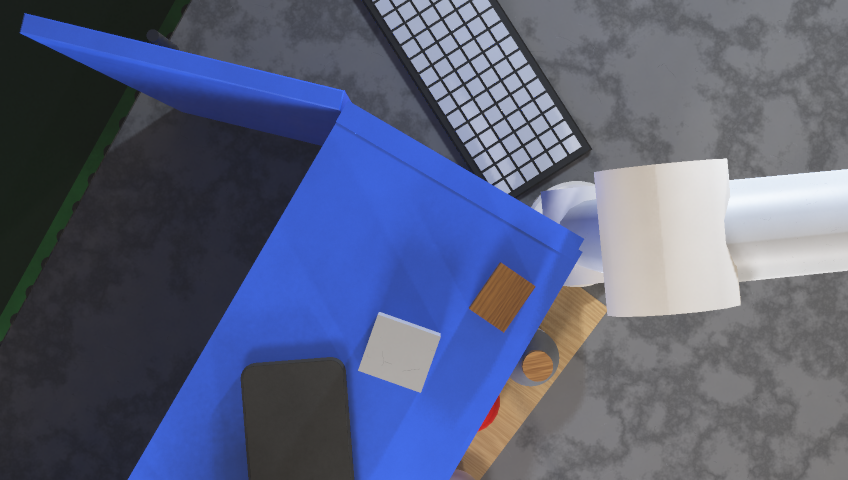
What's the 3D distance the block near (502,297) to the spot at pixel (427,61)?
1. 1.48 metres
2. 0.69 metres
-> 2. 0.69 metres
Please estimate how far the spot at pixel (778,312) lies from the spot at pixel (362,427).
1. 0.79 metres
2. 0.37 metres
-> 1. 0.79 metres
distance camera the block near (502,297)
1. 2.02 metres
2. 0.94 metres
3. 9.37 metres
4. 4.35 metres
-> 2. 0.94 metres
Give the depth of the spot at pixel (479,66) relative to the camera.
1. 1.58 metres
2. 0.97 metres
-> 1. 1.58 metres
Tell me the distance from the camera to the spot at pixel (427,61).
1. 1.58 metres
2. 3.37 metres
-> 1. 1.58 metres
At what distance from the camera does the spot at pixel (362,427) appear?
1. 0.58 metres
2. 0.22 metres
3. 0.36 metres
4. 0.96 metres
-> 4. 0.96 metres
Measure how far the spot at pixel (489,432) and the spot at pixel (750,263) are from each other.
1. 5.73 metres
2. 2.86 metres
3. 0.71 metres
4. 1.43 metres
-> 3. 0.71 metres
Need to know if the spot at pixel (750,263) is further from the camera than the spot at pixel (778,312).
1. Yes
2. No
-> 2. No
